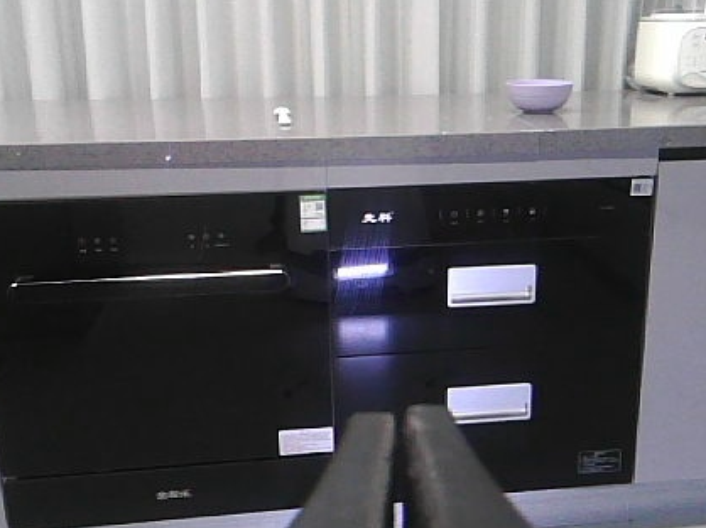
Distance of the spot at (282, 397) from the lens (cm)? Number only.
152.1
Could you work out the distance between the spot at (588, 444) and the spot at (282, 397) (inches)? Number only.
23.5
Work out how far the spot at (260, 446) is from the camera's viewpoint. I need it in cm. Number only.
154.9
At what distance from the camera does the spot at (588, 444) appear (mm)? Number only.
1603
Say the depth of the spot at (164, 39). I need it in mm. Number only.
2020
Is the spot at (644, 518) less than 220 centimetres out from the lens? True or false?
true
